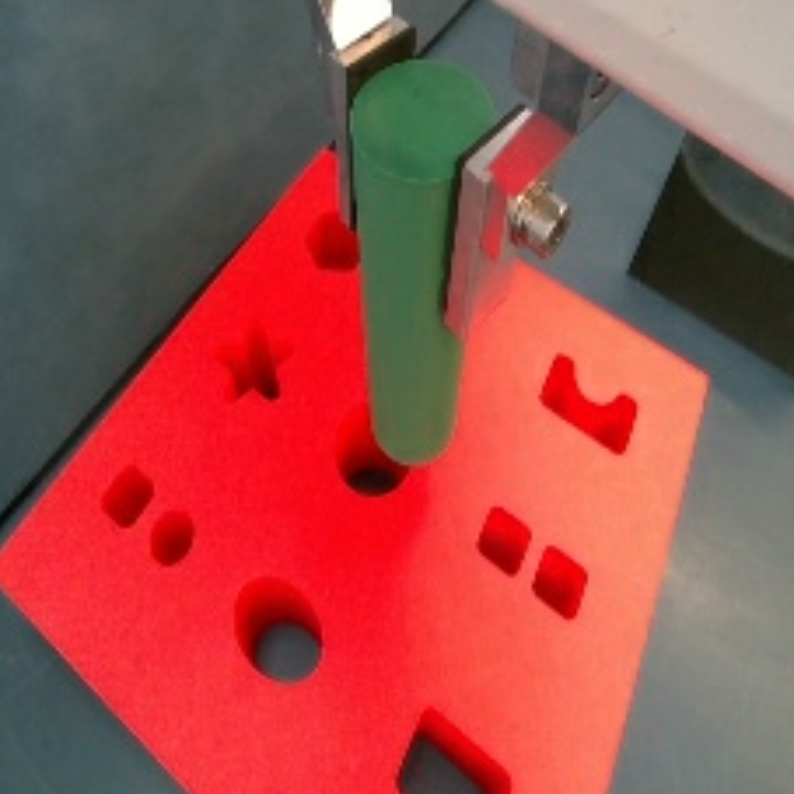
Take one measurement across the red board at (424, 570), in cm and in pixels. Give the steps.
Physical size: about 22.7 cm
Opposite edges: (132, 392), (630, 696)
Size in pixels = sqrt((630 - 132)^2 + (696 - 392)^2) = 583 px
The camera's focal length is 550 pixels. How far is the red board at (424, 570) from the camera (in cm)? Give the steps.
Distance = focal length * physical size / size in pixels = 550 * 22.7 / 583 = 21.4 cm
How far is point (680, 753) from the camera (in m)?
0.236
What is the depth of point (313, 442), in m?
0.241
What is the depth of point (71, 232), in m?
0.288
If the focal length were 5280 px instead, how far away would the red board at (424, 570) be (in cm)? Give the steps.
Distance = focal length * physical size / size in pixels = 5280 * 22.7 / 583 = 205.6 cm
